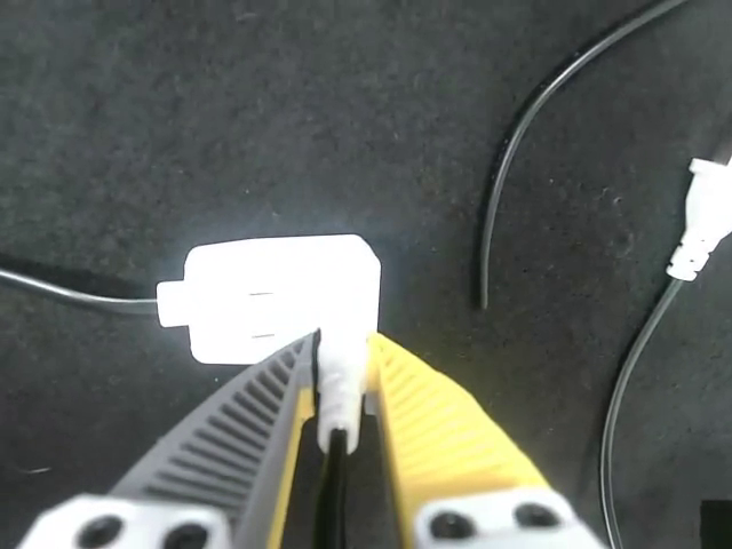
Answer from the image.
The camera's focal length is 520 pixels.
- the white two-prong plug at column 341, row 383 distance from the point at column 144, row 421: 6.8 cm
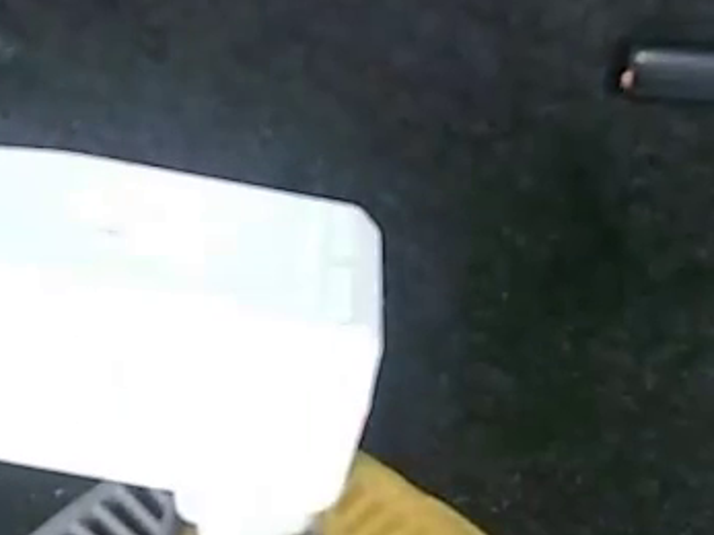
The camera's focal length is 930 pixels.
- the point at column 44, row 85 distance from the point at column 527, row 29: 5.1 cm
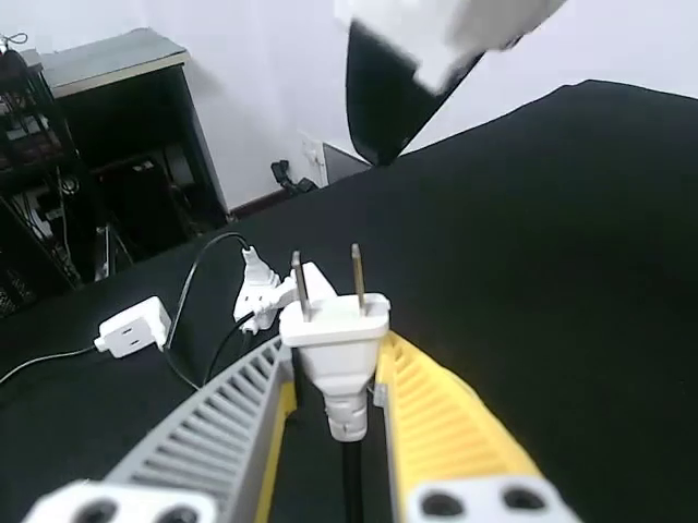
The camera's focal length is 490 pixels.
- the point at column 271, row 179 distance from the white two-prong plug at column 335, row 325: 178.7 cm
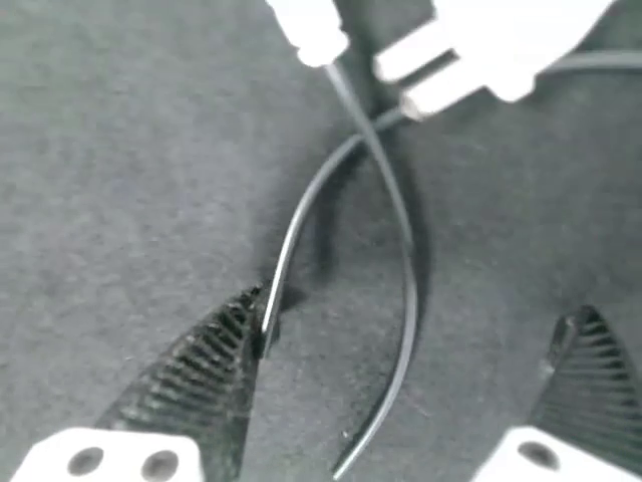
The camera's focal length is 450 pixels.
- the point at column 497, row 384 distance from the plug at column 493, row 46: 9.1 cm
